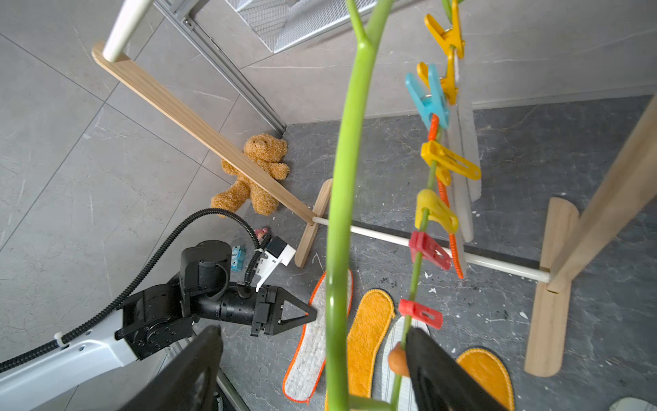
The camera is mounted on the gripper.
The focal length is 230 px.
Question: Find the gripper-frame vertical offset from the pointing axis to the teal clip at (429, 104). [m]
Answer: Up: 0.073 m.

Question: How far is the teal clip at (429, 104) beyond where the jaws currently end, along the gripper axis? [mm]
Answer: ~141 mm.

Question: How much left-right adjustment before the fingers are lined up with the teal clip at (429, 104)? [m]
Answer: Right: 0.091 m.

